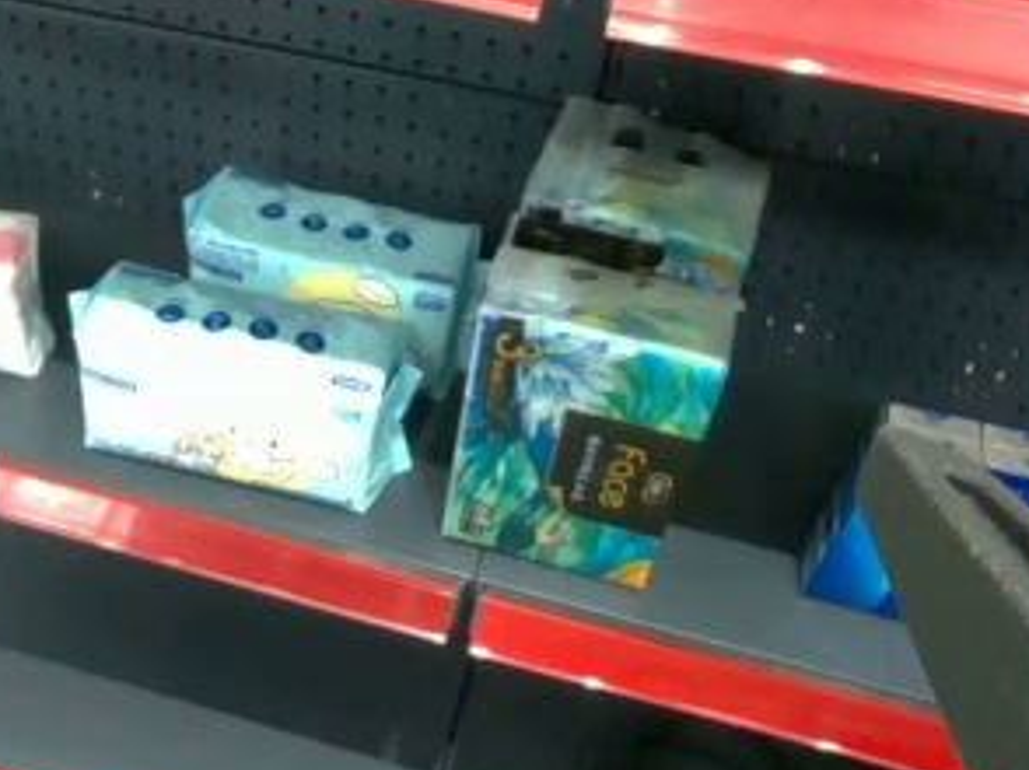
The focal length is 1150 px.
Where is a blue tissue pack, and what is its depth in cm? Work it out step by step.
Position in the image: (250, 386)
Endpoints: (78, 349), (399, 422)
Span in pixels = sqrt((399 - 78)**2 + (422 - 349)**2) = 329 px
True span ~ 20.5 cm
Depth = focal length * true span / span in pixels = 1150 * 20.5 / 329 = 71.7 cm
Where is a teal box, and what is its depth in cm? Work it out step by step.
Position in the image: (600, 341)
Endpoints: (469, 378), (697, 446)
Span in pixels = sqrt((697 - 469)**2 + (446 - 378)**2) = 238 px
True span ~ 12.9 cm
Depth = focal length * true span / span in pixels = 1150 * 12.9 / 238 = 62.3 cm
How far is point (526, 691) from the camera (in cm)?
109.0
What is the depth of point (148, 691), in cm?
106.9
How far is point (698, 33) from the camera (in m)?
0.420
